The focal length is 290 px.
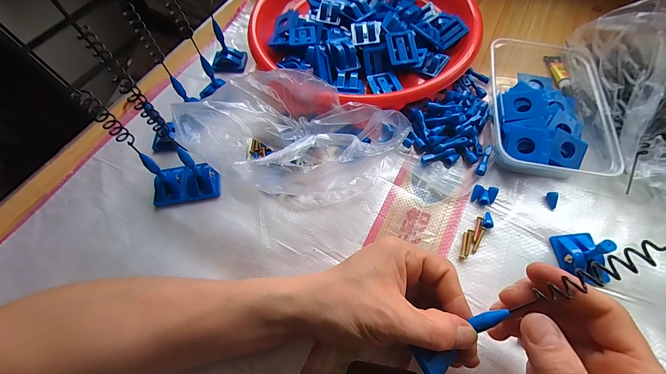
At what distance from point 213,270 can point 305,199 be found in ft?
0.359

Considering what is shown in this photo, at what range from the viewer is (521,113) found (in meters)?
0.306

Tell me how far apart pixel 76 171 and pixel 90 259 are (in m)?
0.122

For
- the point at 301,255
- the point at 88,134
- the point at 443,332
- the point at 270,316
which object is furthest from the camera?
the point at 88,134

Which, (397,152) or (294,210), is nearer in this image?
(294,210)

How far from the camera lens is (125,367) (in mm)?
199

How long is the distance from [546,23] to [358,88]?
0.311 metres

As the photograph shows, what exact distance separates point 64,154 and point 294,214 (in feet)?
0.987

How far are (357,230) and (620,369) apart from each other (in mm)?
192

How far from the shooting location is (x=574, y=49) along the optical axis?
1.103 ft

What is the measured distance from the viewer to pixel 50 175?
341 mm

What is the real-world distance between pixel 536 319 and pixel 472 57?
1.003 feet

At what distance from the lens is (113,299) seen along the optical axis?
0.670 feet

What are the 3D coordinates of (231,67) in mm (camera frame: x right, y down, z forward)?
(-142, -168, 402)

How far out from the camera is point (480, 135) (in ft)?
1.088

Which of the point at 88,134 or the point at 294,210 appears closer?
the point at 294,210

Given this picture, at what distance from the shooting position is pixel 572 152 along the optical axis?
0.967 feet

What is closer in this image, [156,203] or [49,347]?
[49,347]

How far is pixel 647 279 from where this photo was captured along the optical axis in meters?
0.249

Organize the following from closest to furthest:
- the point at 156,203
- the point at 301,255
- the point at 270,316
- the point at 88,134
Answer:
the point at 270,316
the point at 301,255
the point at 156,203
the point at 88,134

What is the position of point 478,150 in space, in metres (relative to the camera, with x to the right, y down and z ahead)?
(0.157, -0.040, 0.310)

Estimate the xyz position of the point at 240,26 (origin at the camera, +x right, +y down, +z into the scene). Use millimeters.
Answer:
(-146, -254, 454)

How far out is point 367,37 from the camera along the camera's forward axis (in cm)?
36.8
